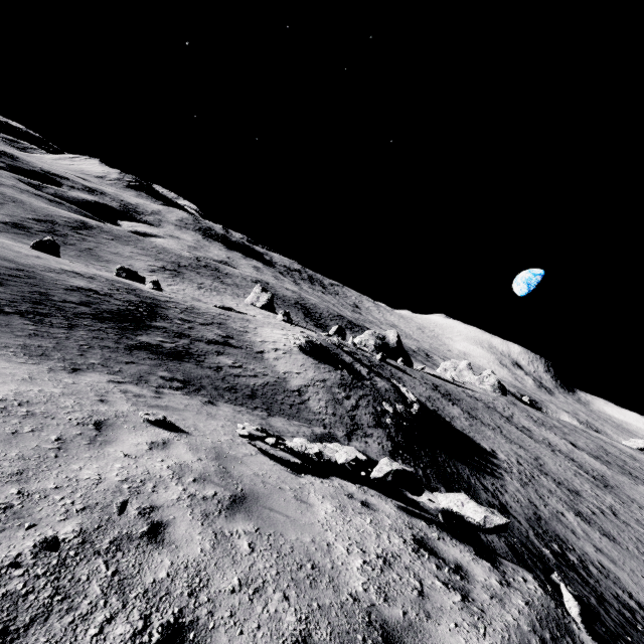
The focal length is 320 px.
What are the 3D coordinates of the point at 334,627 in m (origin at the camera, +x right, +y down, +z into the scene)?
(0.13, 3.08, 3.25)

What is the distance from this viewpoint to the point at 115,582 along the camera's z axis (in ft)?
9.48

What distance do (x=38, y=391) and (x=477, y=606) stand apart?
7814mm

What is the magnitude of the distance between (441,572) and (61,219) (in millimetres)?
81040

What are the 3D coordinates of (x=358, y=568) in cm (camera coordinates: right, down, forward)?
(50, 336, 440)

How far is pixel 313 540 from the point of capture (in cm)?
475

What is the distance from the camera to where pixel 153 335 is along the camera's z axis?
15.6m

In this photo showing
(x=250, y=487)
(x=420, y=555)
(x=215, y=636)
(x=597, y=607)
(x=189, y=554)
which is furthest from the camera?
(x=597, y=607)

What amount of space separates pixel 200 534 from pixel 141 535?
0.66 m

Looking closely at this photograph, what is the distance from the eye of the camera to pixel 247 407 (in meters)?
13.3

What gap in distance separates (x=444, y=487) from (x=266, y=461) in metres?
15.0

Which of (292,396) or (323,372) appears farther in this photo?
(323,372)

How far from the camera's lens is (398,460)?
18219mm

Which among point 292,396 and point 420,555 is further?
point 292,396

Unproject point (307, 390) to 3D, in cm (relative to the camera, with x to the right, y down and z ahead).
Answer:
(-91, 432, 2017)

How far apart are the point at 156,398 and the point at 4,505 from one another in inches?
217

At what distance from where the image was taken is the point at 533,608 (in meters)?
4.30

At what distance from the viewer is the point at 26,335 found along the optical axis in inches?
369

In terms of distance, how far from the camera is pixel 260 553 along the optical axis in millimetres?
3885

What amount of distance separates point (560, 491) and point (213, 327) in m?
34.6

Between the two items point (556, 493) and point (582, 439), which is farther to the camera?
point (582, 439)

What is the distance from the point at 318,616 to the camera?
3303 millimetres

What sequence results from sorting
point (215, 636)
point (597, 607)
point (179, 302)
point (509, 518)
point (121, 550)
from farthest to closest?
point (179, 302) > point (509, 518) > point (597, 607) > point (121, 550) > point (215, 636)
